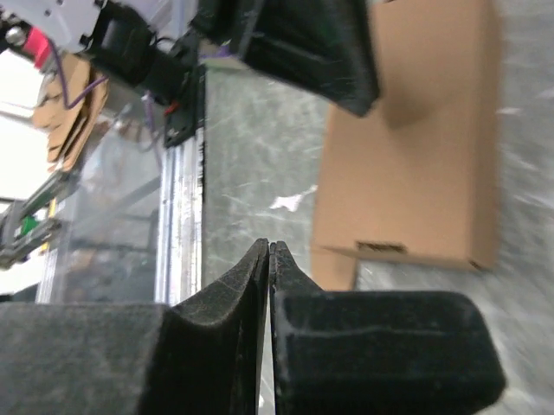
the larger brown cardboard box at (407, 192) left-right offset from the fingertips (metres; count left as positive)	-0.075
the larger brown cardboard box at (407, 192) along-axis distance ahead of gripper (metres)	0.049
